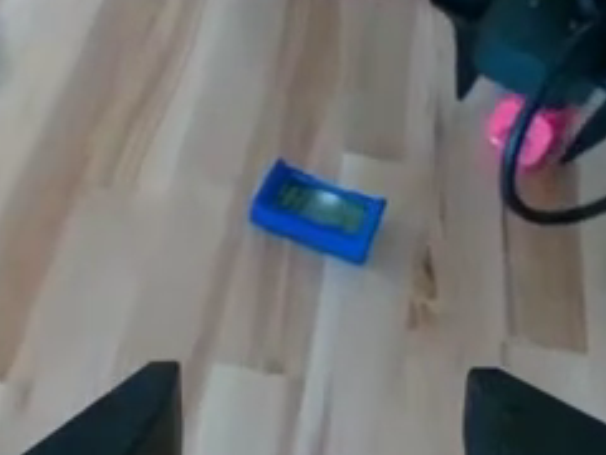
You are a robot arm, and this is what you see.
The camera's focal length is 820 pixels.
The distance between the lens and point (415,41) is five hundred thirty-one millimetres.
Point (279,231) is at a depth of four hundred twenty millimetres.
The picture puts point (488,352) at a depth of three hundred ninety-eight millimetres.
